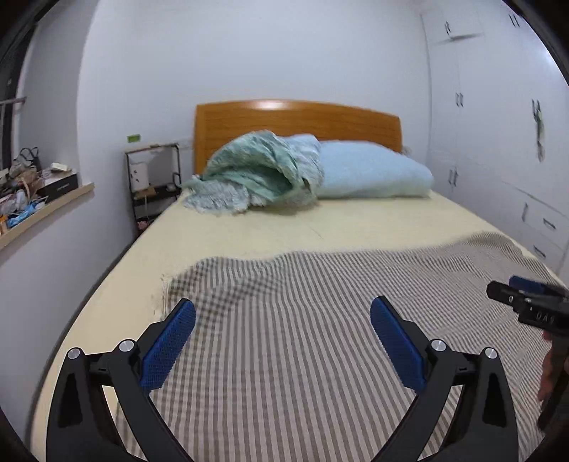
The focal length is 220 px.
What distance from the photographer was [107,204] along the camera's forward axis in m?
1.070

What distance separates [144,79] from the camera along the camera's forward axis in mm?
1110

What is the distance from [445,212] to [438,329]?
2.991ft

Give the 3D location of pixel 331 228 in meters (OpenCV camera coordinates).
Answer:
(0.170, -0.036, 0.746)

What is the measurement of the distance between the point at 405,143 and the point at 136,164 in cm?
221.4

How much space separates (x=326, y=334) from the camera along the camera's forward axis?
1.083 ft

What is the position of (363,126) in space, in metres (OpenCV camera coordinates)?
(0.660, -0.911, 1.522)

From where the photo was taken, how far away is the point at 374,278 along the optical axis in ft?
1.558

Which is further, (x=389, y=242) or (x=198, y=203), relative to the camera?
(x=198, y=203)

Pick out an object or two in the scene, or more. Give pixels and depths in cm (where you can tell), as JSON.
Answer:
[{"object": "bed", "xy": [270, 231], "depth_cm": 70.7}, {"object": "wooden headboard", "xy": [297, 123], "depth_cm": 145.4}, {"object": "striped blanket", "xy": [320, 320], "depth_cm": 36.1}, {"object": "pale blue pillow", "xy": [370, 174], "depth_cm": 102.3}, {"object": "cluttered ledge", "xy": [46, 206]}]

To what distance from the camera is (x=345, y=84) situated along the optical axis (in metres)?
1.419

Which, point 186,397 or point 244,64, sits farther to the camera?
point 244,64

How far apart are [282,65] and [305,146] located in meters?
1.035

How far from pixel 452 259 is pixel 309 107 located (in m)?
1.419

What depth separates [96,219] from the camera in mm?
955

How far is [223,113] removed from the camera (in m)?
1.350

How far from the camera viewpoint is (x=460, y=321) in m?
0.321
